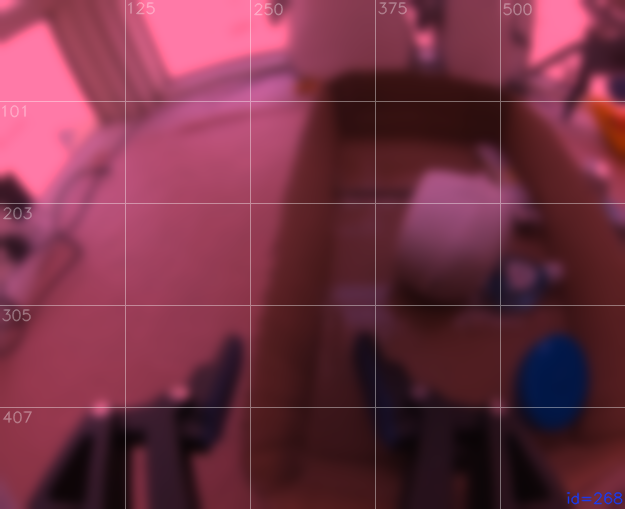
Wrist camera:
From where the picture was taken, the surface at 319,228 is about 14.7 cm away.
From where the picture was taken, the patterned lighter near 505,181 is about 15.9 cm away.
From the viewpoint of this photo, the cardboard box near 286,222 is 10.6 cm away.
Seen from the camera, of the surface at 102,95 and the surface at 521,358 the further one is the surface at 102,95.
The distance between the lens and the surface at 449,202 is 10.5 cm.
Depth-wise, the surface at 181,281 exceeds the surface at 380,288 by 2.9 cm.
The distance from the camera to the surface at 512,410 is 5.7 cm.
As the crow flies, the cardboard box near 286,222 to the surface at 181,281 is 10.8 cm.
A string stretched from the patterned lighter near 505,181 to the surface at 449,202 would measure 10.2 cm.
